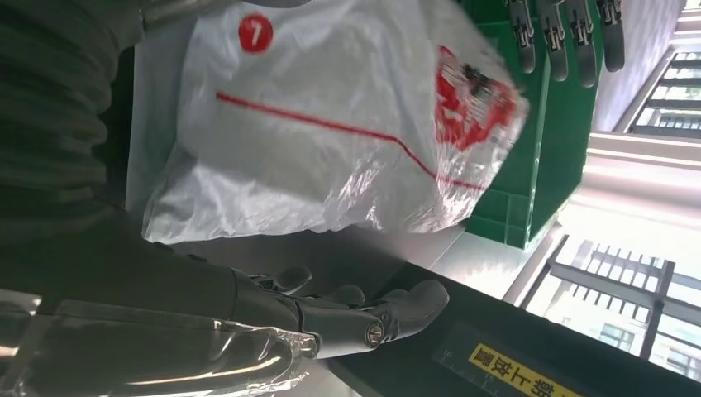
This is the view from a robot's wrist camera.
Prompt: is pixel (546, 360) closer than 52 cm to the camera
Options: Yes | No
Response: Yes

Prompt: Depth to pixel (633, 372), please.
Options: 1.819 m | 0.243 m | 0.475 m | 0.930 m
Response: 0.243 m

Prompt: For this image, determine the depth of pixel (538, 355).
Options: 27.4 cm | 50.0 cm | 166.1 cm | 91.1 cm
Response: 27.4 cm

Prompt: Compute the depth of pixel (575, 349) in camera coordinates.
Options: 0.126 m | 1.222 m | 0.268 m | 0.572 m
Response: 0.268 m

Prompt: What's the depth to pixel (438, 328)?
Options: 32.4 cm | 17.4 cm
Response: 32.4 cm

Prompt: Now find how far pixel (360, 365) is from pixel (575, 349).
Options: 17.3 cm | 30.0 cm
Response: 17.3 cm

